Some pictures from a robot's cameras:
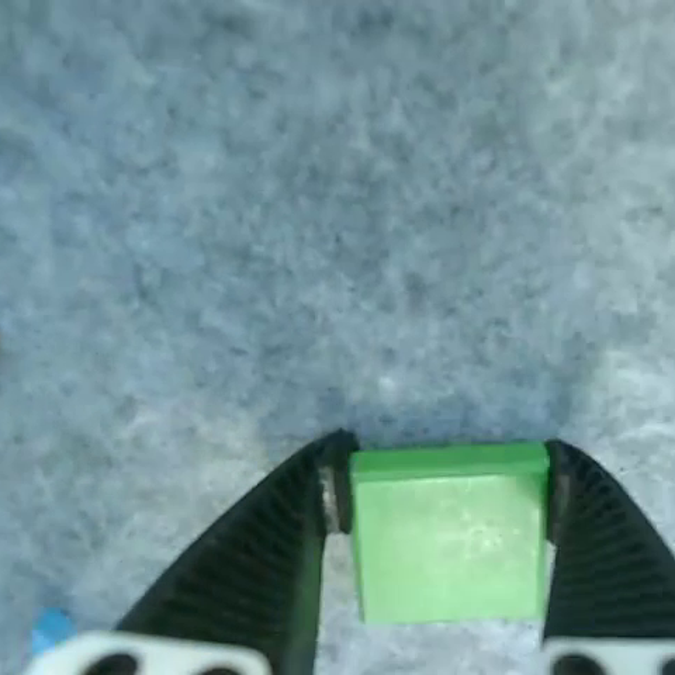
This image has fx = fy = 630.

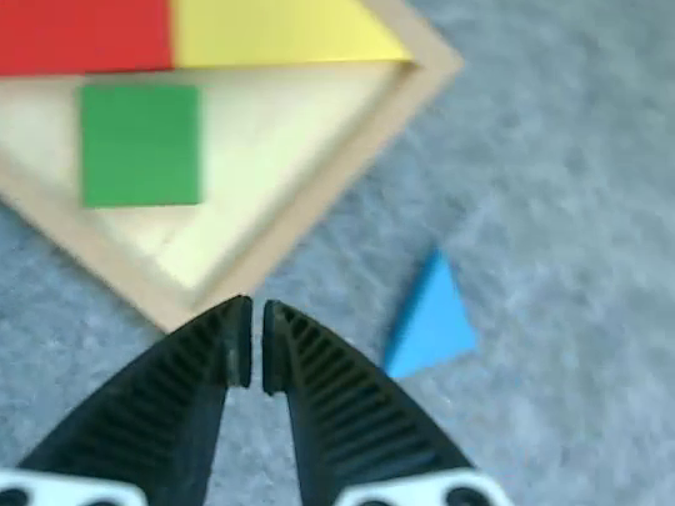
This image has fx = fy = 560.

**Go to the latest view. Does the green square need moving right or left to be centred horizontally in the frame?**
right

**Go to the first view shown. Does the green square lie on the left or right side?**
right

